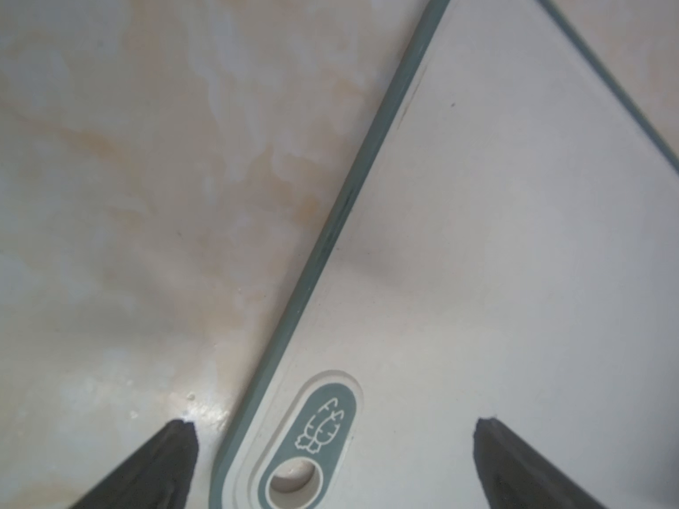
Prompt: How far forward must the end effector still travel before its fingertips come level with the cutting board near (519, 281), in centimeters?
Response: Close to 7.9 centimeters.

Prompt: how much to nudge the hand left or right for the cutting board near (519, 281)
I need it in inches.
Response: Close to 4.5 inches right.

